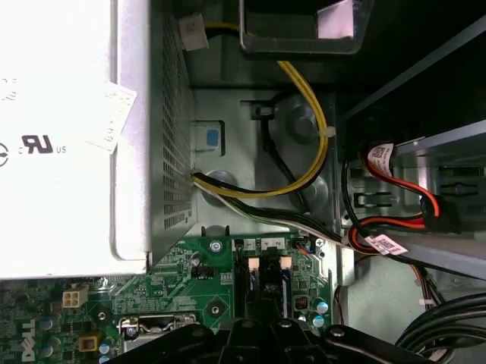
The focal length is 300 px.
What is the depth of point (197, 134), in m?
0.220
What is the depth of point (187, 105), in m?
0.167
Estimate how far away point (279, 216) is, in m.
0.208
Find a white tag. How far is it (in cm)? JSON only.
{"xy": [380, 155], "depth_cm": 15.9}
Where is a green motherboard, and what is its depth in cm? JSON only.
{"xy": [127, 311], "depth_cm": 19.9}
